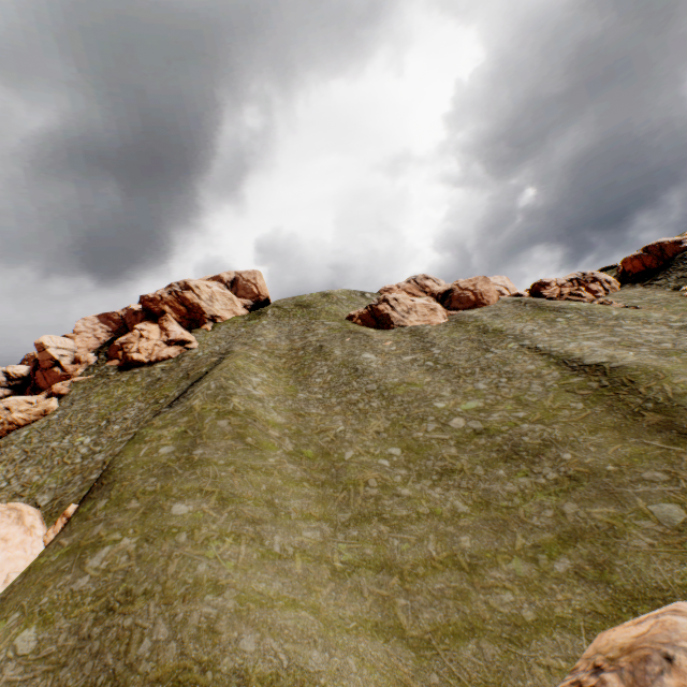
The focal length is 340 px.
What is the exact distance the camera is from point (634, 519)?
15.8 metres

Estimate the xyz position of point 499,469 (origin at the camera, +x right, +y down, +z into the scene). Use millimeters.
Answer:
(9797, 7912, 21547)

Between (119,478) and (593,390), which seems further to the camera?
(593,390)

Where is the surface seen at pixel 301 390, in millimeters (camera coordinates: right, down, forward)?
(-4702, 5178, 38094)

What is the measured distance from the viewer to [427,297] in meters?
61.5

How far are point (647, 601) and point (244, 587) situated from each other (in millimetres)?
15558

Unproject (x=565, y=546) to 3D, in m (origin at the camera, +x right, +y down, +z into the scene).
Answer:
(10.15, 9.32, 15.73)

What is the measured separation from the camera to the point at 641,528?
15336 millimetres

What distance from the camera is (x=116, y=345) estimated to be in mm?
60094

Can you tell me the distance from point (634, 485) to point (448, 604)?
1144 centimetres

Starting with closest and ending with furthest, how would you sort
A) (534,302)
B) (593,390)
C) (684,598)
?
1. (684,598)
2. (593,390)
3. (534,302)

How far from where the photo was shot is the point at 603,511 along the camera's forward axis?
16703 millimetres

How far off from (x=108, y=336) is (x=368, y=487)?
65.6m

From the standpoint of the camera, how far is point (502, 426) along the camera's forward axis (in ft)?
82.8

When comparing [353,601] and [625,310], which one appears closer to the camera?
[353,601]

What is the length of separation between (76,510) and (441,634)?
22757 mm

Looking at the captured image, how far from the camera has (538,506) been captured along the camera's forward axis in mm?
18250

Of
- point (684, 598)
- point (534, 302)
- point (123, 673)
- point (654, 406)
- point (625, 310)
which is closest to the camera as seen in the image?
point (123, 673)

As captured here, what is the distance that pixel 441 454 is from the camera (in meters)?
24.3

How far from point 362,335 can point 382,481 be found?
3147 cm

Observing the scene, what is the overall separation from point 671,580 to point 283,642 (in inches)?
581

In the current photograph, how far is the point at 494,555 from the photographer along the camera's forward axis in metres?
16.2

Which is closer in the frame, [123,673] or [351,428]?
[123,673]
